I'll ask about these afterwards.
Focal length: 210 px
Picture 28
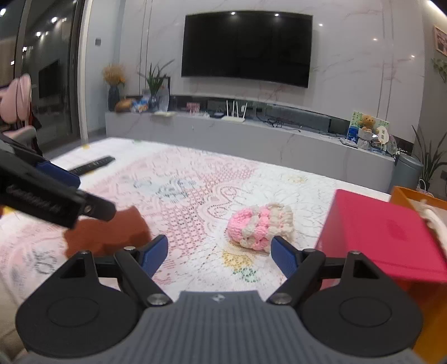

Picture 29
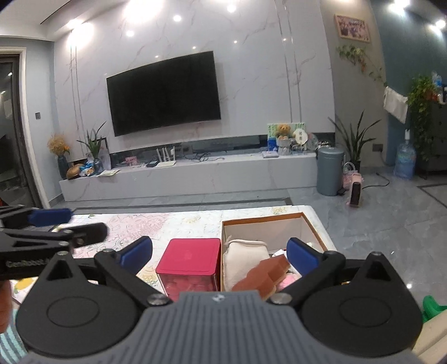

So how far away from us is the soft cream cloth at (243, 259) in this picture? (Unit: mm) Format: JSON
{"value_mm": 402}

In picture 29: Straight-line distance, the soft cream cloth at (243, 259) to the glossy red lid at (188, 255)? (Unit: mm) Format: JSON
{"value_mm": 110}

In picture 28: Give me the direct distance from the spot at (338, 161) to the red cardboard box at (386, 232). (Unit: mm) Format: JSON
{"value_mm": 1555}

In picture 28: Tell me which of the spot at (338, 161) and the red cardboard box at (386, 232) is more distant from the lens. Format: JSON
{"value": "spot at (338, 161)"}

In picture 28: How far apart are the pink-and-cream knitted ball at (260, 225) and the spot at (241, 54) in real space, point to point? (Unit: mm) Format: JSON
{"value_mm": 1712}

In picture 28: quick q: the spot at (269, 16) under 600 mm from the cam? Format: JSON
{"value": false}

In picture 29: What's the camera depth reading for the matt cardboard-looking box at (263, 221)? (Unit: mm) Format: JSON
{"value_mm": 496}

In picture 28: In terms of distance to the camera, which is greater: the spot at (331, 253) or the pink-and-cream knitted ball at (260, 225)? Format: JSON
{"value": "pink-and-cream knitted ball at (260, 225)"}

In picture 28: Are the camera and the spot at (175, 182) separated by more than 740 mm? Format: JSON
{"value": false}

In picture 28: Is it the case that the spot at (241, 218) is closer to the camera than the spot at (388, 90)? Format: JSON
{"value": true}

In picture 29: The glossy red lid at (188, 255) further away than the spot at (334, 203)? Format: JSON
{"value": false}

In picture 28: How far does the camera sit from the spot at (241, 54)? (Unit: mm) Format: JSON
{"value_mm": 1500}

